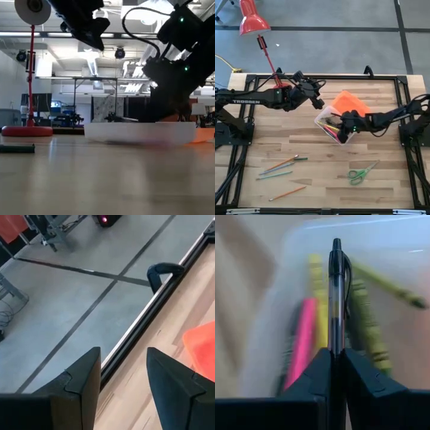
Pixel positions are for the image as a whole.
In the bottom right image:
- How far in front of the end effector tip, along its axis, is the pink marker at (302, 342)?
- About 45 millimeters along the axis.
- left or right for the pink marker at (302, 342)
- Hmm, left.
